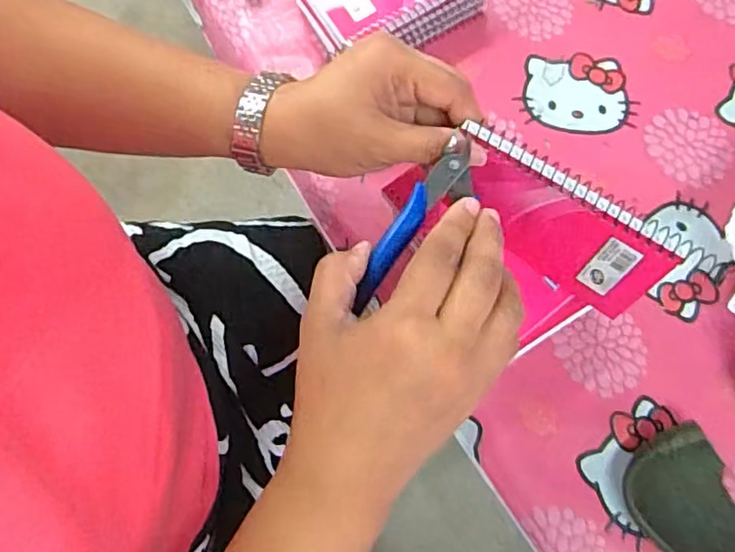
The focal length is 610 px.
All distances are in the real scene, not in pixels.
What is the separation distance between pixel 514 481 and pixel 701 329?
174mm

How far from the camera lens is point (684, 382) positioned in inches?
16.59

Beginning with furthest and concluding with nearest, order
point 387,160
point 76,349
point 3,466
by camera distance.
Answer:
point 387,160 → point 76,349 → point 3,466

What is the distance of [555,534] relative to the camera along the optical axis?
398 mm

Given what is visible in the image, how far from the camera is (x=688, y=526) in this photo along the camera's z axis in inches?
15.10

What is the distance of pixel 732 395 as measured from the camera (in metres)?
0.418

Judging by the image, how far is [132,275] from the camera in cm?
27.3

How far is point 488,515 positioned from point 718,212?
773 mm

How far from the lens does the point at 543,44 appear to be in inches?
19.75

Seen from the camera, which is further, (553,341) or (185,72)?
(553,341)

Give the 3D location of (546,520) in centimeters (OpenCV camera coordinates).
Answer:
(11.9, 16.2, 40.0)

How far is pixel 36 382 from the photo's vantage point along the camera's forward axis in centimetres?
21.8

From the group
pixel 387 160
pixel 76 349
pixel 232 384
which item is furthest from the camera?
pixel 232 384

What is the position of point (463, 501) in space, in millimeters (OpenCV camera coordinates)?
(173, 405, 1086)

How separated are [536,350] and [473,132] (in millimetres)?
183

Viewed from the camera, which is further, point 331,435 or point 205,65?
point 205,65

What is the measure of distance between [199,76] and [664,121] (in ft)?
1.168

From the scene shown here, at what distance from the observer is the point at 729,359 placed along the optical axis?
1.390 feet

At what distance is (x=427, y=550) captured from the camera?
1.056 metres

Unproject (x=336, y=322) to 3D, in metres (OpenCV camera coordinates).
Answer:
(-0.014, 0.022, 0.285)

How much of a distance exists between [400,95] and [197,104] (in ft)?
0.378

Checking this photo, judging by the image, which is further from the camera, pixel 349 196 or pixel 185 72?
pixel 349 196
